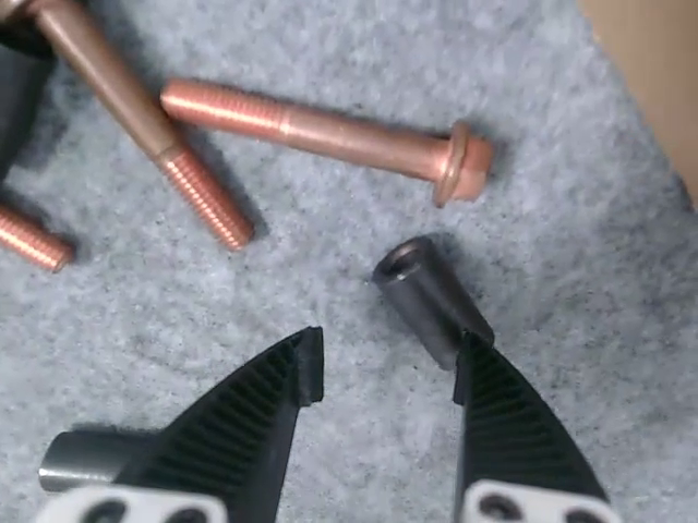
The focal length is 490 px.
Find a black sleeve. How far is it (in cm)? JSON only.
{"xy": [426, 300], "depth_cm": 12.2}
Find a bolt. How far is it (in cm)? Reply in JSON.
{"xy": [326, 132], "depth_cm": 11.2}
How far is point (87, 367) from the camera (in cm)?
15.0
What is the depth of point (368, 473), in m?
0.168
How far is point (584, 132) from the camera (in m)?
0.121
